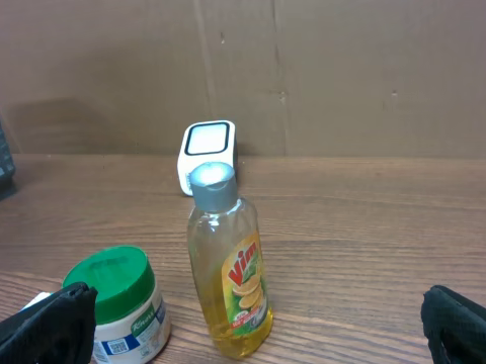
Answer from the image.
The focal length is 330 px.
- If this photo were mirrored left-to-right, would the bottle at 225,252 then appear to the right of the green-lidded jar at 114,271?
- no
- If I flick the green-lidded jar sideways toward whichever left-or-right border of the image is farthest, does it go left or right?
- right
